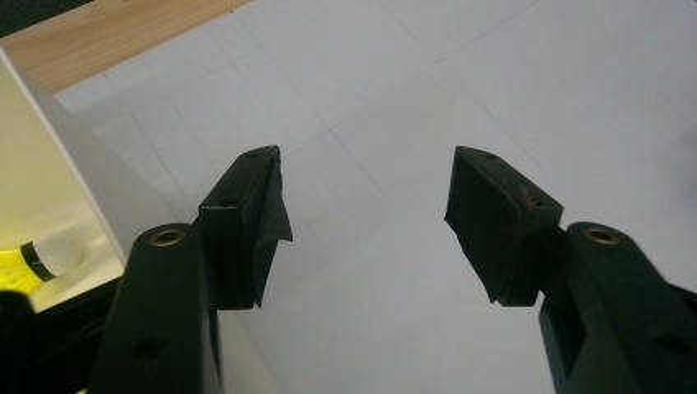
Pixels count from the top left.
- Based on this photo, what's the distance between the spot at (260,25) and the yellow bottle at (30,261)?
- 24.7 cm.
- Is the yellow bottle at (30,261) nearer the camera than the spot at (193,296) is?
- No.
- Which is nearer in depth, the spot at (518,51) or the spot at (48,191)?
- The spot at (48,191).
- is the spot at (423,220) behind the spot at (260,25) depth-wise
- No.
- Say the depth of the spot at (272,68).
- 30.4 cm.
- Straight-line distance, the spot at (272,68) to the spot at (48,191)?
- 18.2 cm.
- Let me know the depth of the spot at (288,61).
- 30.8 cm.
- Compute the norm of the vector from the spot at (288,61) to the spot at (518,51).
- 21.3 cm.
